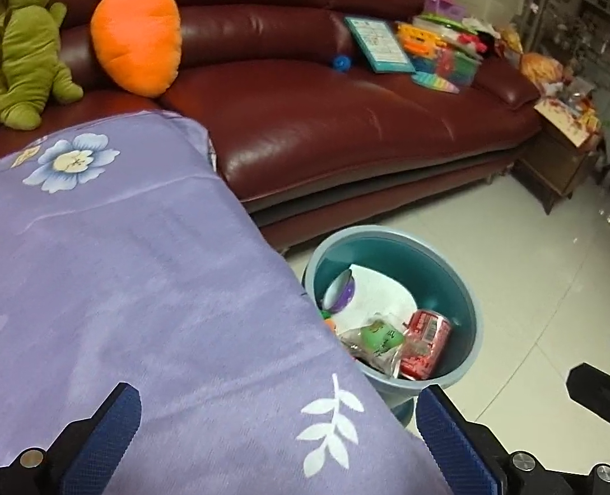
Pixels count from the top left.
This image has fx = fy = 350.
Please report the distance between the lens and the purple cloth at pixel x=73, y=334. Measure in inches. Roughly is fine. The purple cloth at pixel x=73, y=334 sits about 9 in away.
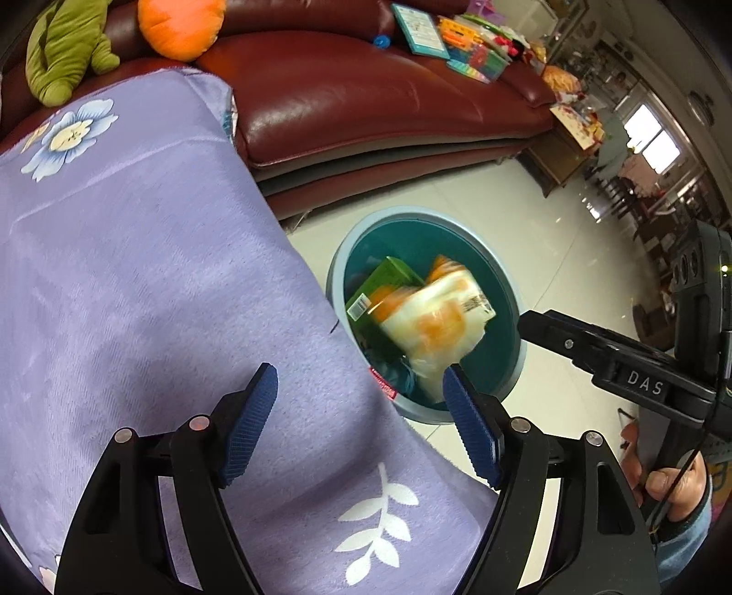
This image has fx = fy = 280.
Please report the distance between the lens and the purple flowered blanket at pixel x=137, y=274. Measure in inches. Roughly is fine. The purple flowered blanket at pixel x=137, y=274 sits about 5 in away.
